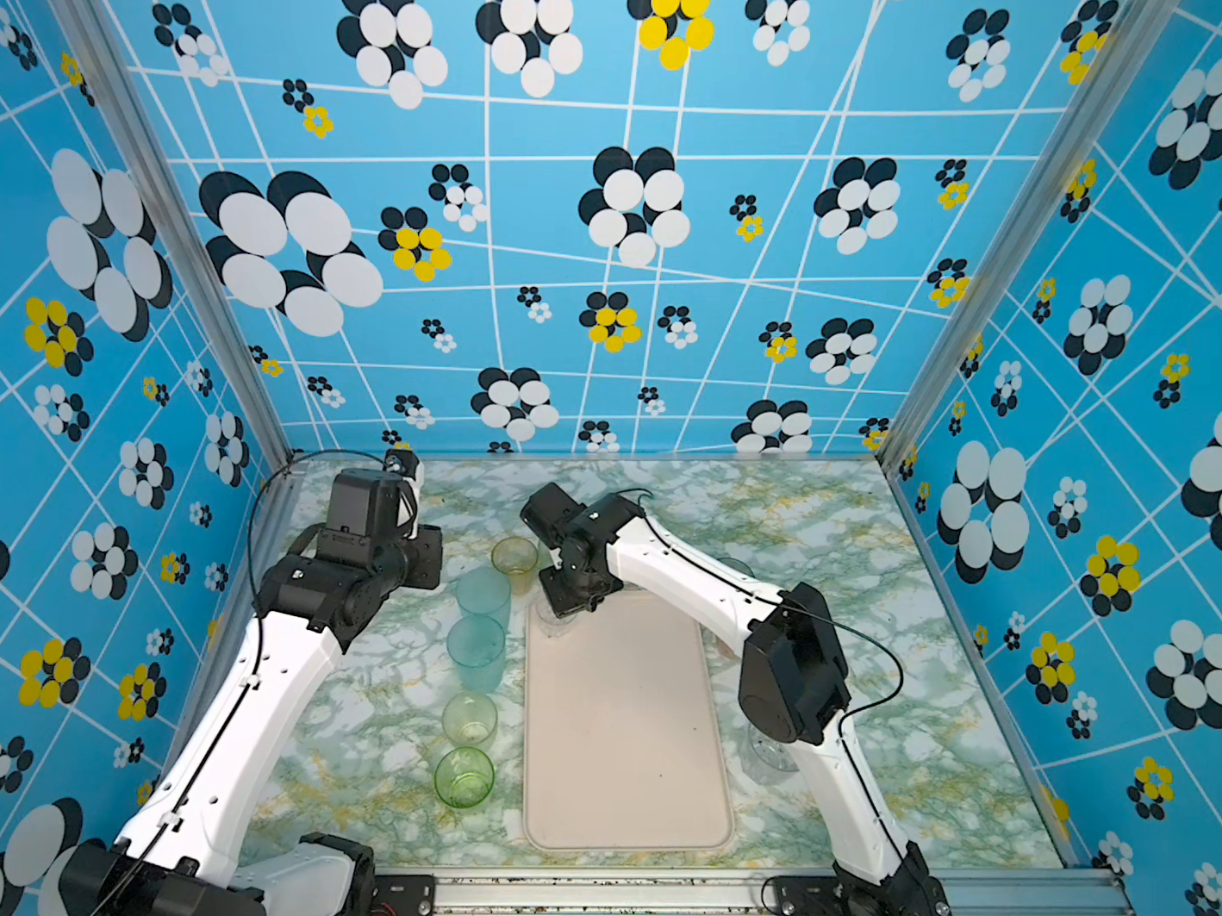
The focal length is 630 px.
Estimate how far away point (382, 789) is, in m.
0.845
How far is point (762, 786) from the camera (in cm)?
84.3
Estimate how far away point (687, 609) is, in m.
0.632
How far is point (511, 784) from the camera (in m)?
0.847
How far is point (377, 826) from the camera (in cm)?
81.6
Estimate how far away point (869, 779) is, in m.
0.624
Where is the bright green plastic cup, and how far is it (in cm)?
(464, 777), 85.3 cm
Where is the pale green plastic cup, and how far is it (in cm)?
(468, 719), 89.7 cm
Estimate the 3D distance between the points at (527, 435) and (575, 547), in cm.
58.4
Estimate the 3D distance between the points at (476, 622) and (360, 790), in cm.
26.7
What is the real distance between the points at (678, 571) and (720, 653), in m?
0.394
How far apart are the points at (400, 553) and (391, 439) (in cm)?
64.7
